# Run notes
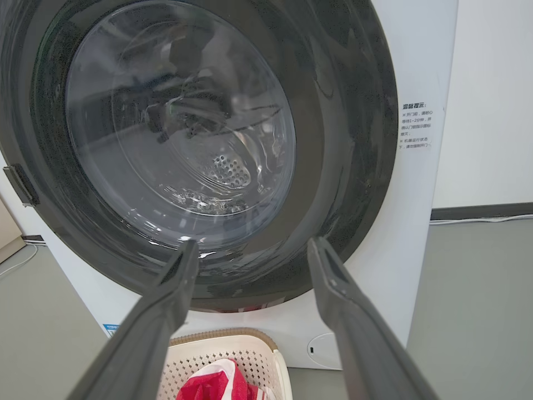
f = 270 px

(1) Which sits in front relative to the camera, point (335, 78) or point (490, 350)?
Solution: point (335, 78)
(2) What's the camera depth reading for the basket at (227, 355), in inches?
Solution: approximately 18.7 inches
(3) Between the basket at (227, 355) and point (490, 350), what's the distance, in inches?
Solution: approximately 20.3 inches
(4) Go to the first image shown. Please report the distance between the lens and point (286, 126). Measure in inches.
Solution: approximately 12.4 inches
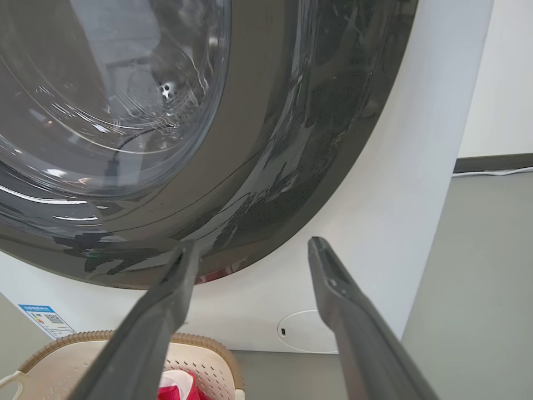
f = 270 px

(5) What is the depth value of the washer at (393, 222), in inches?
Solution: approximately 10.6 inches
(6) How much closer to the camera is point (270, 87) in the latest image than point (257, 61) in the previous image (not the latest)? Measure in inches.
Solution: 4.4 inches
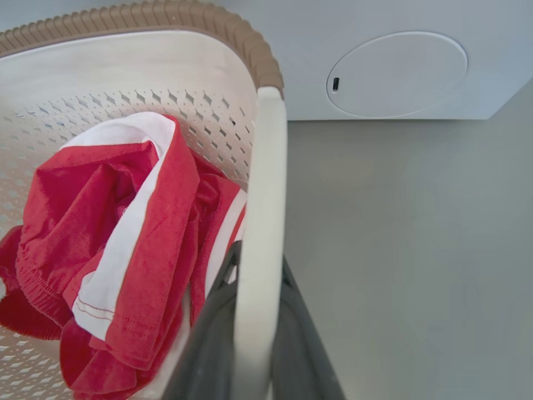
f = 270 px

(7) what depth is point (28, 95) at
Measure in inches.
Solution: approximately 6.7 inches
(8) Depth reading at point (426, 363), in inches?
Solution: approximately 7.7 inches
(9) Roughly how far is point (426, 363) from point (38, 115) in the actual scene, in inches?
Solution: approximately 13.1 inches
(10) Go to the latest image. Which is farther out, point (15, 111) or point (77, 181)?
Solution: point (15, 111)
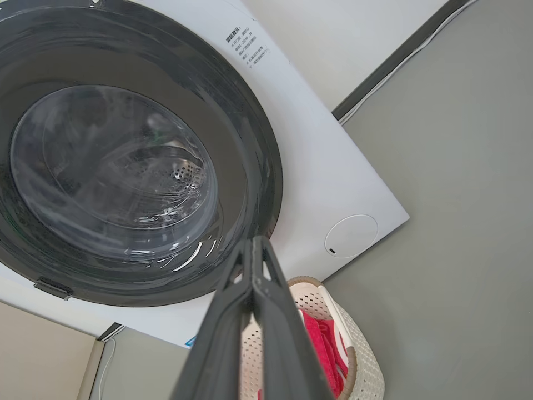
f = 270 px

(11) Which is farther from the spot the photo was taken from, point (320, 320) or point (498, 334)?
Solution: point (320, 320)
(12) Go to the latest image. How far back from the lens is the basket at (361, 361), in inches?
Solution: approximately 13.7 inches
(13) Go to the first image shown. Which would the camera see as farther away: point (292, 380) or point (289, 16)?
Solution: point (292, 380)
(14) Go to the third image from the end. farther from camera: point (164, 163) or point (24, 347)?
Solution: point (24, 347)
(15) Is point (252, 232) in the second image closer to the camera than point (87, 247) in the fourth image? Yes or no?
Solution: yes
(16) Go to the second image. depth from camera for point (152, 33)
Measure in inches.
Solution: approximately 8.7 inches
